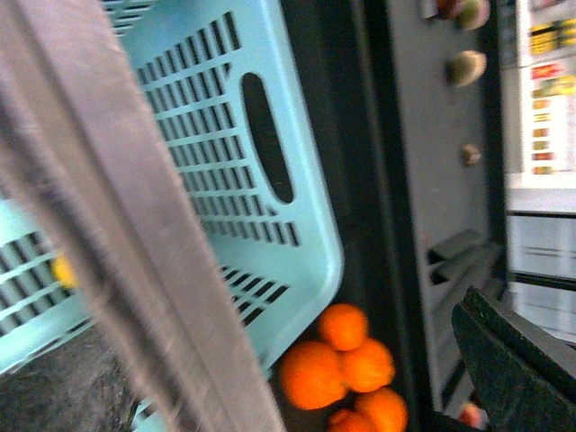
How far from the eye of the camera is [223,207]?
35.3 centimetres

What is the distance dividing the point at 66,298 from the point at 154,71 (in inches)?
8.75

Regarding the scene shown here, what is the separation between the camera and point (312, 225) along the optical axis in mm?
294

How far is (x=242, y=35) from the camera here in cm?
25.8

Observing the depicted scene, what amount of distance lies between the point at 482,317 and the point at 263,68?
22.8 centimetres

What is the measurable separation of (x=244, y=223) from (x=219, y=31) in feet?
0.54

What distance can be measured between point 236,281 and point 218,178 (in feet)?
0.32

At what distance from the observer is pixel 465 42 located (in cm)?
106.6

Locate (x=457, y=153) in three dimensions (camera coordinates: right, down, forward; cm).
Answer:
(49.6, -19.8, 104.3)

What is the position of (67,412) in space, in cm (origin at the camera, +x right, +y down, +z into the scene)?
(-4.1, 3.5, 6.5)

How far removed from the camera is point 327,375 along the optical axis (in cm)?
55.3

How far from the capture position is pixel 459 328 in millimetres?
96

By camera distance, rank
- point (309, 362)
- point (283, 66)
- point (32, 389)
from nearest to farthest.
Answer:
point (32, 389) → point (283, 66) → point (309, 362)

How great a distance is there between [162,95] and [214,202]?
0.11 metres

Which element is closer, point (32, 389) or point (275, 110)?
point (32, 389)

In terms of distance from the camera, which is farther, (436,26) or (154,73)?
(436,26)

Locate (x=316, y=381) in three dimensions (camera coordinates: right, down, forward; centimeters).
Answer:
(4.3, 24.2, 54.2)

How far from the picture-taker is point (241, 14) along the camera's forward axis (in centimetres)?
25.1

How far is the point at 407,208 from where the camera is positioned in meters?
0.69

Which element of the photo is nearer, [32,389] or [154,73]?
[32,389]

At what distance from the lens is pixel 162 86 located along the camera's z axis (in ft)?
1.08

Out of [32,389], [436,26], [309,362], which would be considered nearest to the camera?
[32,389]

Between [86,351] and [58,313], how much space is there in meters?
0.30
